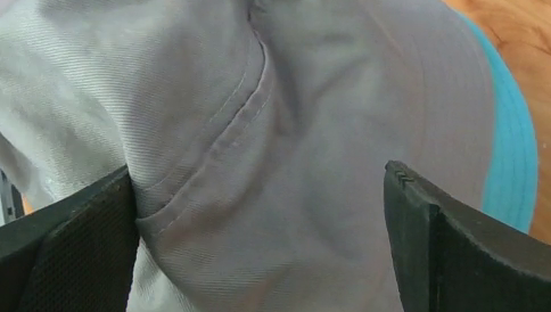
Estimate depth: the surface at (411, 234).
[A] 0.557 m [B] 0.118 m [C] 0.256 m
B
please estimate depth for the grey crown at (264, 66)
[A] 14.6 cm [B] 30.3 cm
A
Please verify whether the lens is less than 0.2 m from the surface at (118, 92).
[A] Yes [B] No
A
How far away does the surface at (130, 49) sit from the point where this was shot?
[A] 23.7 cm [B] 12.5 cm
B
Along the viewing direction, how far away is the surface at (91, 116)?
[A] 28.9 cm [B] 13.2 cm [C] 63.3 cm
B
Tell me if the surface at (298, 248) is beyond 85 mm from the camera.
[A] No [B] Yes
B
